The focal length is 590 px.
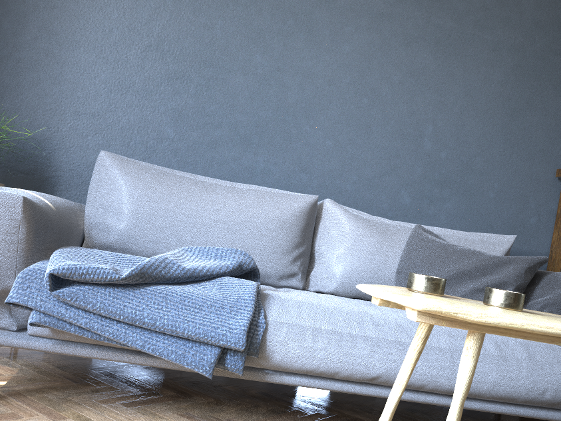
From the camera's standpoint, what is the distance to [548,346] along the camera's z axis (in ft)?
6.30

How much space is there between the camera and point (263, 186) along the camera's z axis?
2.60m

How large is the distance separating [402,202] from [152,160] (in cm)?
113

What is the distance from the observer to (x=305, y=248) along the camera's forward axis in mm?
2315

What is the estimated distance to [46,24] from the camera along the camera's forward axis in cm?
245

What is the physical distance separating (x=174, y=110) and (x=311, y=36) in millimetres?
691

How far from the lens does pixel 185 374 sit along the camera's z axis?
2.32 metres

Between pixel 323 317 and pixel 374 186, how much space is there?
107 cm

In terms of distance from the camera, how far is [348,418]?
2109 millimetres

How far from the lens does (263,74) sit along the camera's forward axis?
2.61 meters

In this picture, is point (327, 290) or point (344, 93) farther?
point (344, 93)

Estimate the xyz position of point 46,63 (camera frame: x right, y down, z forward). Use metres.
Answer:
(-0.95, -0.60, 2.45)

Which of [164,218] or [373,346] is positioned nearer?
[373,346]

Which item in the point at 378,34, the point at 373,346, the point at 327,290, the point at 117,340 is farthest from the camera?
the point at 378,34

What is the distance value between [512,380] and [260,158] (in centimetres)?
137

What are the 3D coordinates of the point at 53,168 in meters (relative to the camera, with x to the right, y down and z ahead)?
(-0.93, -0.17, 2.45)

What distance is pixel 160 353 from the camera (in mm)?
1494

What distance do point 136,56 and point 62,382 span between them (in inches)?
53.0

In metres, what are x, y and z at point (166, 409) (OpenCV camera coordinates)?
(-0.36, 0.63, 1.85)

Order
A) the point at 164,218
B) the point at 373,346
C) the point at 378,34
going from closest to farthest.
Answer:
the point at 373,346 < the point at 164,218 < the point at 378,34

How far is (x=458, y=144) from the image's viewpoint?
9.05 feet

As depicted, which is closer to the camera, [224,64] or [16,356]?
[16,356]

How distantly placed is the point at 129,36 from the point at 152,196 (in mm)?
791
